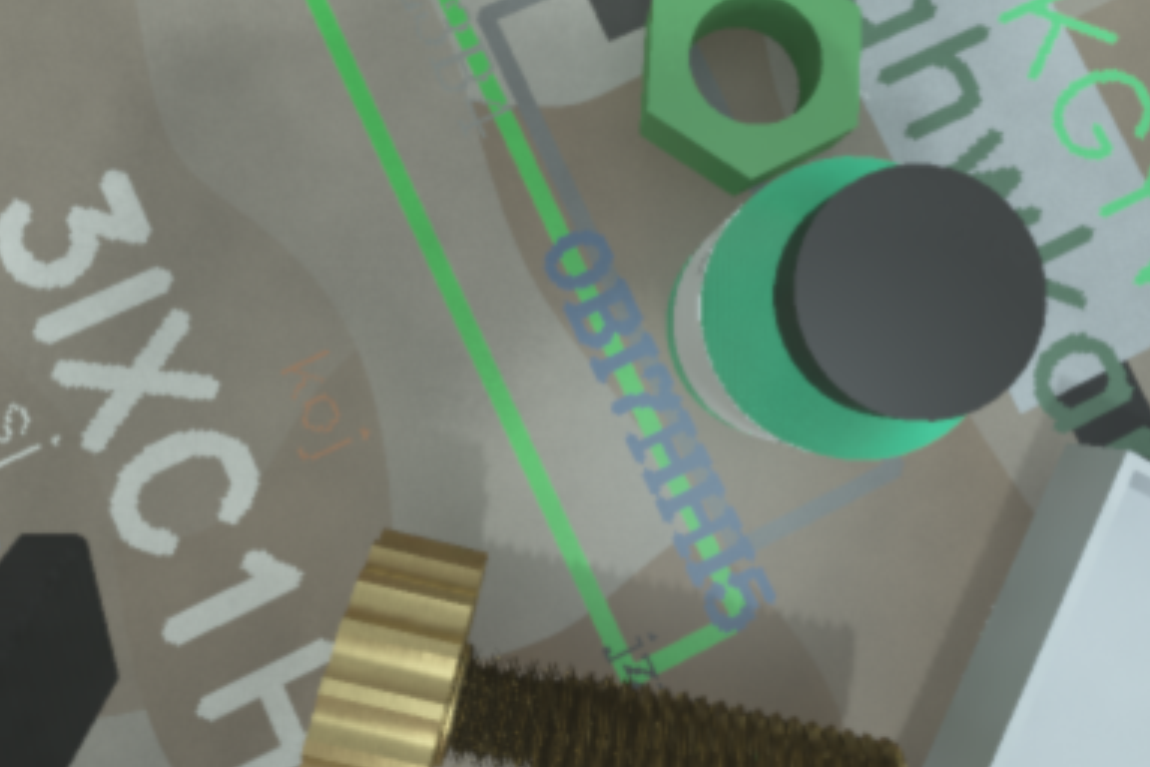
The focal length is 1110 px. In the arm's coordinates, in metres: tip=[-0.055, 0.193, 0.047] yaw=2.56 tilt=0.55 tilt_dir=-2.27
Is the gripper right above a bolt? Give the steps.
Bolt: pixel (558, 732)
Going straight down, the gripper lands at: (620, 488)
Error right in the picture ≈ -0.011 m
Error up in the picture ≈ -0.035 m
Picture right, in the arm's axes = (cos(yaw), sin(yaw)) = (cos(2.56), sin(2.56)) = (-0.836, 0.549)
Picture up, in the arm's axes = (-sin(yaw), cos(yaw)) = (-0.549, -0.836)
Move = error right * picture right + error up * picture up = -0.011 * (-0.836, 0.549) + (-0.035) * (-0.549, -0.836) = (0.028, 0.023) m
Goal = tip + move = (-0.055, 0.193) + (0.028, 0.023) = (-0.027, 0.216) m
Distance to move = sqrt(0.028^2 + 0.023^2) = 0.036 m
Lined up (within 0.02 m)? 0.036 >= 0.02, so no
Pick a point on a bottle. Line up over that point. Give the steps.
Bottle: pixel (858, 307)
Going straight down, the gripper lands at: (620, 488)
Error right in the picture ≈ 0.022 m
Error up in the picture ≈ 0.029 m
Picture right, in the arm's axes = (cos(yaw), sin(yaw)) = (cos(2.56), sin(2.56)) = (-0.836, 0.549)
Picture up, in the arm's axes = (-sin(yaw), cos(yaw)) = (-0.549, -0.836)
Move = error right * picture right + error up * picture up = 0.022 * (-0.836, 0.549) + 0.029 * (-0.549, -0.836) = (-0.034, -0.012) m
Goal = tip + move = (-0.055, 0.193) + (-0.034, -0.012) = (-0.089, 0.181) m
Distance to move = sqrt((-0.034)^2 + (-0.012)^2) = 0.036 m
Lined up before moving (within 0.02 m)? 0.036 >= 0.02, so no
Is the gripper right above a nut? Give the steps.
Nut: pixel (765, 10)
Going straight down, the gripper lands at: (620, 488)
Error right in the picture ≈ 0.026 m
Error up in the picture ≈ 0.090 m
Picture right, in the arm's axes = (cos(yaw), sin(yaw)) = (cos(2.56), sin(2.56)) = (-0.836, 0.549)
Picture up, in the arm's axes = (-sin(yaw), cos(yaw)) = (-0.549, -0.836)
Move = error right * picture right + error up * picture up = 0.026 * (-0.836, 0.549) + 0.090 * (-0.549, -0.836) = (-0.071, -0.061) m
Goal = tip + move = (-0.055, 0.193) + (-0.071, -0.061) = (-0.126, 0.132) m
Distance to move = sqrt((-0.071)^2 + (-0.061)^2) = 0.094 m
Lined up (within 0.02 m)? 0.094 >= 0.02, so no
